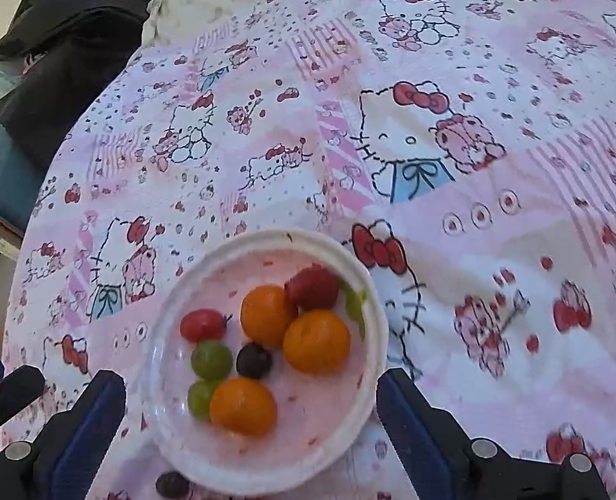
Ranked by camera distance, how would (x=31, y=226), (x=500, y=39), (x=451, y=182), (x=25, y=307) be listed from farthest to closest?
(x=31, y=226)
(x=25, y=307)
(x=500, y=39)
(x=451, y=182)

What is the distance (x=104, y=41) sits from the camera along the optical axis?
0.851 metres

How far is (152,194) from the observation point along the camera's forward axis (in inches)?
16.14

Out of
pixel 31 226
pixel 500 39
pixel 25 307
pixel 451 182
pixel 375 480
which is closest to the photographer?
pixel 375 480

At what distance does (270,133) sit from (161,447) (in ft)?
1.027

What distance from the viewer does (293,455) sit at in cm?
21.4

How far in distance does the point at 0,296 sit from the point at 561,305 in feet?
8.428

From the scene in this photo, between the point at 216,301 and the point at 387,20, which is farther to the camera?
the point at 387,20

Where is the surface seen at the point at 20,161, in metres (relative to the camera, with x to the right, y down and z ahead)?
(-0.480, -0.164, 0.486)

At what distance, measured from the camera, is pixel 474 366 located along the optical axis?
0.201 metres

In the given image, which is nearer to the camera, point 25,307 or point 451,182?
point 451,182

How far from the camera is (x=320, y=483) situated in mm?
201

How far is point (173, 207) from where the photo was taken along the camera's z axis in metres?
0.376

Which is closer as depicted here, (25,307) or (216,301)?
(216,301)

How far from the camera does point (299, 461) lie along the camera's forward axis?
8.08 inches

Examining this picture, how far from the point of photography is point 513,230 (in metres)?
0.217

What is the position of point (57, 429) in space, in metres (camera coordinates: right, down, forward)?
(-0.061, 0.044, 0.069)

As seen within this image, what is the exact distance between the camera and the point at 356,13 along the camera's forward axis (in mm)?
409

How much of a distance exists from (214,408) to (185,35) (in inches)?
31.38

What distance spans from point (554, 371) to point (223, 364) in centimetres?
22.7

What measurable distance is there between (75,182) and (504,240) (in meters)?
0.516

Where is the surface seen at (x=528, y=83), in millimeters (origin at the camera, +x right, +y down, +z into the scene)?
(195, -144, 259)

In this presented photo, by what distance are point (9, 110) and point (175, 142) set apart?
39.9 cm
